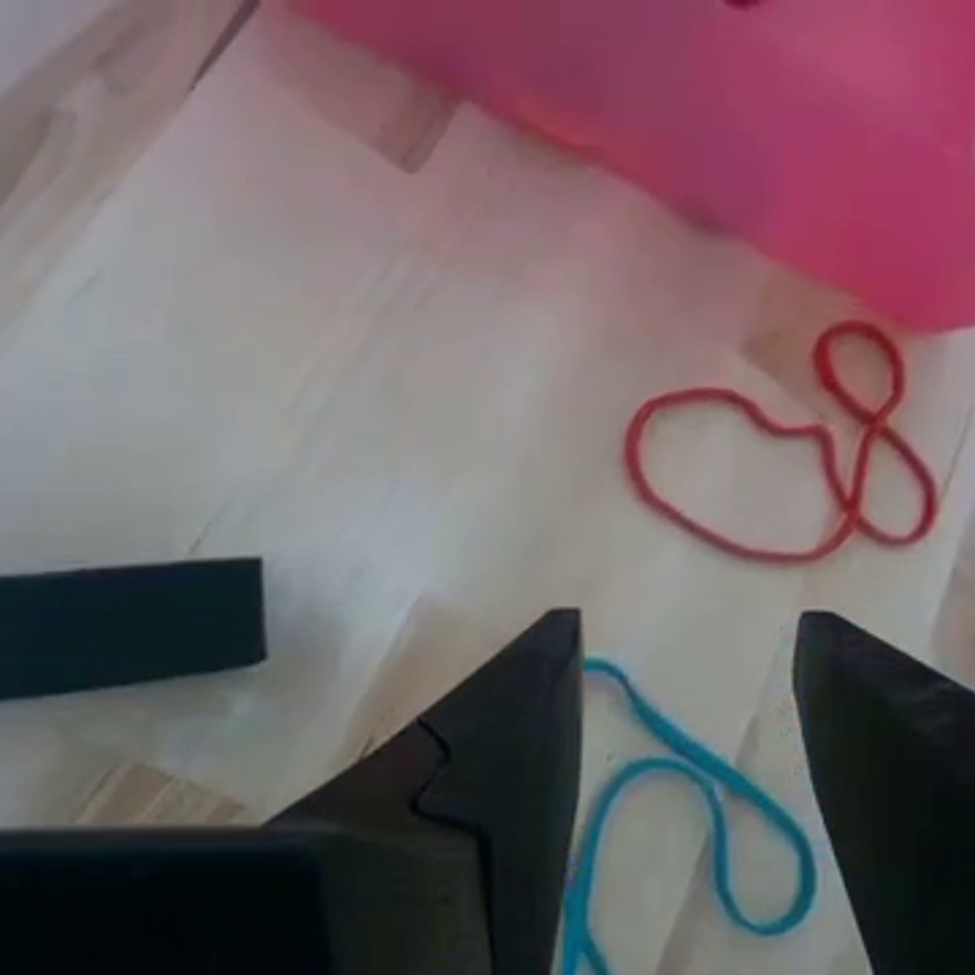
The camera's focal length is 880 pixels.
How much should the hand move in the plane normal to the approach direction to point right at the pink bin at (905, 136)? The sideways and vertical offset from the gripper's axis to the pink bin at (905, 136) is 46 millimeters right and 63 millimeters up.
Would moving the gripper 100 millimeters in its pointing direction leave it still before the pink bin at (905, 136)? no
